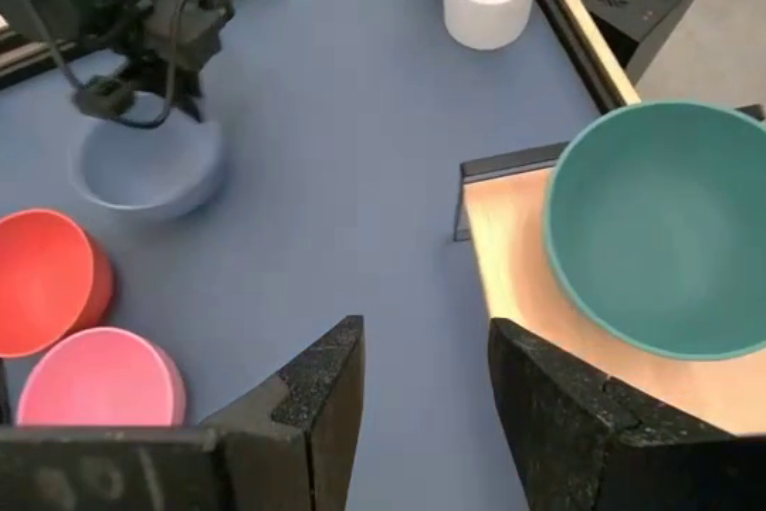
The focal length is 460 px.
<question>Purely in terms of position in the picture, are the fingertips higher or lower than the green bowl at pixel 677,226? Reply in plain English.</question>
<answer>In the picture, the fingertips appear lower than the green bowl at pixel 677,226.</answer>
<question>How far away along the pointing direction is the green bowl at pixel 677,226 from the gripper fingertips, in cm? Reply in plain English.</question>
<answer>Measured along the approach axis, the fingertips are short of the green bowl at pixel 677,226 by 17.9 centimeters.</answer>
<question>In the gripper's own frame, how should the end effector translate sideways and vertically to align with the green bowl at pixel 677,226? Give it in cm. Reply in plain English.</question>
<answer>To line the gripper up with the green bowl at pixel 677,226 in its own frame, it should move 17.5 centimeters right and 2.7 centimeters down.</answer>
